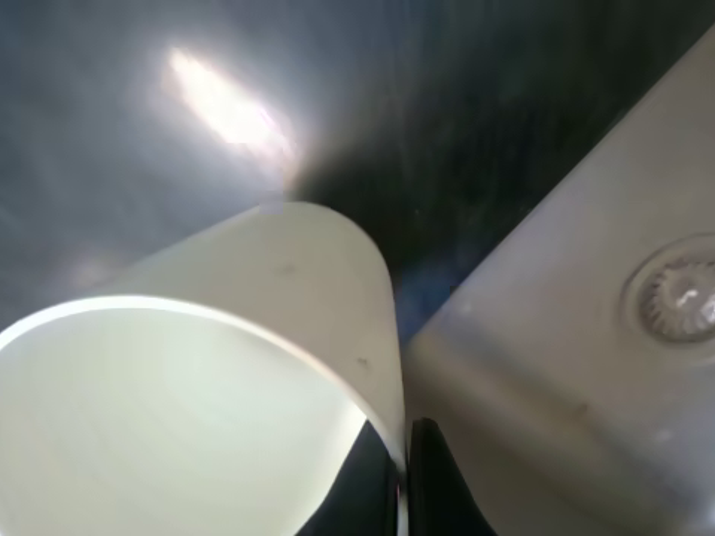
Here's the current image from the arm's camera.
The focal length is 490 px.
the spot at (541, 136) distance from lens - 156 mm.
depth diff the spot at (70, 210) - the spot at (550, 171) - 34 mm.
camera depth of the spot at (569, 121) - 153 mm.
